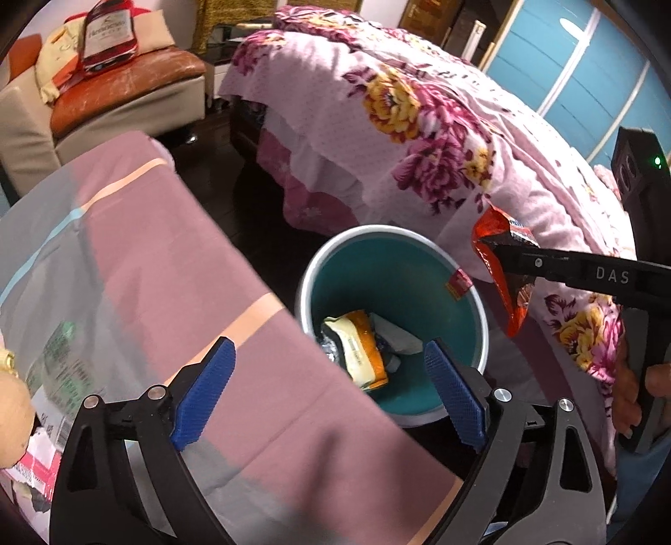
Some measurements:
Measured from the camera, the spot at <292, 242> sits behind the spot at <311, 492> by 74 centimetres.
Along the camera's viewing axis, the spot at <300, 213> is 57 centimetres out.
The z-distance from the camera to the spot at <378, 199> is 36 centimetres.
